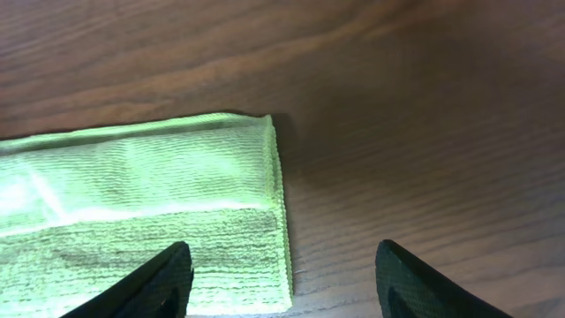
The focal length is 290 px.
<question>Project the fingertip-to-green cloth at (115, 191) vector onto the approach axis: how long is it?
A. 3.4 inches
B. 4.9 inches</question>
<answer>A. 3.4 inches</answer>
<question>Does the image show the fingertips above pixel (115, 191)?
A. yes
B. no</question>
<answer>B. no</answer>
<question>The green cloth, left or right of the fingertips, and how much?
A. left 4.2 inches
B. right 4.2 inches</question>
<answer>A. left 4.2 inches</answer>
